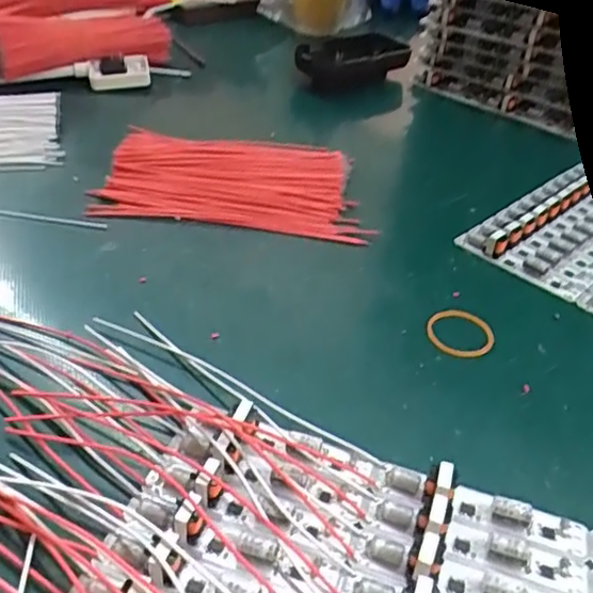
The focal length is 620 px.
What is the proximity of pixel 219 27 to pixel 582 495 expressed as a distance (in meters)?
0.635

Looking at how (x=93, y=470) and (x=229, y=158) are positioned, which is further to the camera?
(x=229, y=158)

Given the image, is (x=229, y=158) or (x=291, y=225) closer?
(x=291, y=225)

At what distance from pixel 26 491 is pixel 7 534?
1.5 cm

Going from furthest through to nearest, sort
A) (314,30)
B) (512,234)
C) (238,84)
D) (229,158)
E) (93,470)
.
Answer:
(238,84)
(314,30)
(229,158)
(512,234)
(93,470)

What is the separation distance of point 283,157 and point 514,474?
10.17 inches

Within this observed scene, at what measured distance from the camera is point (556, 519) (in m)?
0.220

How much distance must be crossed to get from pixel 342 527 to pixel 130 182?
25.8 centimetres

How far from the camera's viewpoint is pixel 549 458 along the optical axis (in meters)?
0.244

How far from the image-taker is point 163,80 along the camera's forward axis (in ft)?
1.716

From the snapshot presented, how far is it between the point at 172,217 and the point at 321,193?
93mm

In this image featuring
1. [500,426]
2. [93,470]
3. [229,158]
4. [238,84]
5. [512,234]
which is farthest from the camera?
[238,84]

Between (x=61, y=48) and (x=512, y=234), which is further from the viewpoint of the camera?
(x=61, y=48)

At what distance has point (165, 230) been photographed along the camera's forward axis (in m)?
0.358

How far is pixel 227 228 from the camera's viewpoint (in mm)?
365

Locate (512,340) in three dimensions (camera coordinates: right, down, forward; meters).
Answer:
(0.103, 0.021, 0.297)

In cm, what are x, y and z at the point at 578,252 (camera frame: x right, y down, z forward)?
(16.1, -2.5, 35.7)

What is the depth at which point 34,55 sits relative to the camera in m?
0.467

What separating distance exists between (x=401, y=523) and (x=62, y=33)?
0.474 m

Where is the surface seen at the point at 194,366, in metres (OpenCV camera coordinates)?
(-0.044, 0.030, 0.268)

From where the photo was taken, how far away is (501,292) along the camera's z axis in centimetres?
33.4

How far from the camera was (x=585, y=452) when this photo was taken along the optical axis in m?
0.249

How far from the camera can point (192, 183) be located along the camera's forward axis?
0.391 meters
